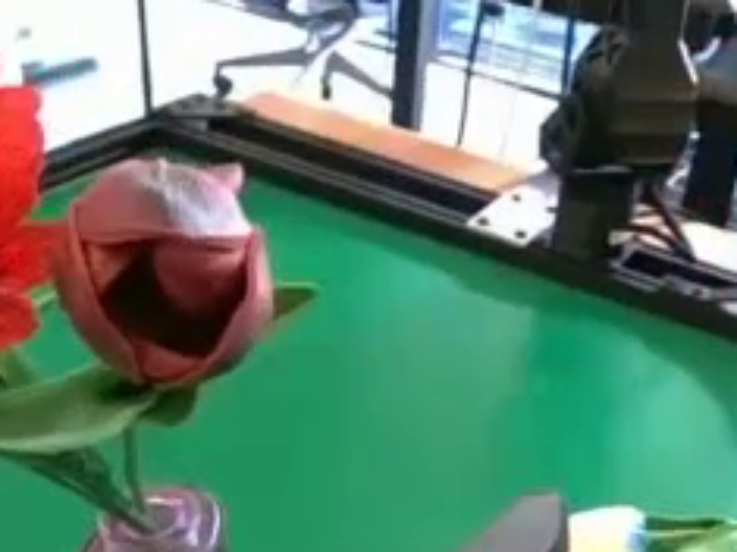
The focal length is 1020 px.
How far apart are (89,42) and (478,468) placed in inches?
138.70

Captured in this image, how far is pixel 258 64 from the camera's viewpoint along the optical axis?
11.670 feet

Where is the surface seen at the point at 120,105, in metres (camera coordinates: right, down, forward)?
(-0.734, -0.517, 3.423)

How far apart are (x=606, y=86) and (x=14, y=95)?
497mm

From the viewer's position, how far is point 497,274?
74.3 cm

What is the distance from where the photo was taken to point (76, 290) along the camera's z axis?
0.164 meters

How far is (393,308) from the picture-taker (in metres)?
0.690

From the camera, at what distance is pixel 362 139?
0.948m

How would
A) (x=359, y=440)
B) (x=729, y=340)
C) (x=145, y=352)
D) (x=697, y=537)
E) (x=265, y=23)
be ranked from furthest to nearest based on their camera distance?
(x=265, y=23)
(x=729, y=340)
(x=359, y=440)
(x=697, y=537)
(x=145, y=352)

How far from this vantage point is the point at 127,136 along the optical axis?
0.885 meters

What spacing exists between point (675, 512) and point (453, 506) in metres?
0.121

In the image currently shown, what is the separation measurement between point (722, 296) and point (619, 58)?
18.7cm

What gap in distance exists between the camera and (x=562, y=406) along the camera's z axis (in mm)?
604

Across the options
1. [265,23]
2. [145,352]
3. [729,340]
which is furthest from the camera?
[265,23]

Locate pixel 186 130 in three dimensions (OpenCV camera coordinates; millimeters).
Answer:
(-142, -117, 898)

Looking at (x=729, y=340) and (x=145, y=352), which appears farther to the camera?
(x=729, y=340)

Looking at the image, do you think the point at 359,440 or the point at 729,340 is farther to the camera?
the point at 729,340

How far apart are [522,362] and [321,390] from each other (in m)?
0.129

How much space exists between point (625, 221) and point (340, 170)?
0.252m

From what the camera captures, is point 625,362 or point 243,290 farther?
point 625,362

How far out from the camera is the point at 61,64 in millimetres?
3659

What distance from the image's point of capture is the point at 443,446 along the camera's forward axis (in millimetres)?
566

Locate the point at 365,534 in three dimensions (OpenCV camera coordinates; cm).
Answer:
(-0.1, 12.7, 50.3)
